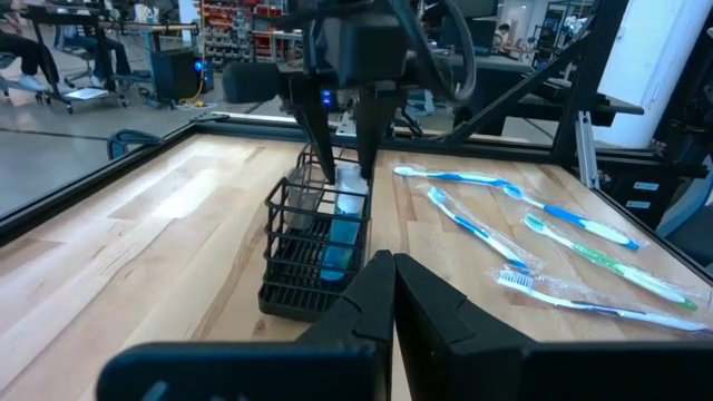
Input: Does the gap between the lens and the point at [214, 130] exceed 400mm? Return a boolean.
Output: True
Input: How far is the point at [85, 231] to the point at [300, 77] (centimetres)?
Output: Approximately 30.0cm.
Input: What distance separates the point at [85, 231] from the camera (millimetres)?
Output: Approximately 382mm.
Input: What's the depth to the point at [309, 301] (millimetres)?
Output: Approximately 297mm.
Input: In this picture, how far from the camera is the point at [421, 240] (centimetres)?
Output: Approximately 42.1cm.
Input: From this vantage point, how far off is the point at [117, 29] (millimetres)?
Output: Approximately 3702mm.
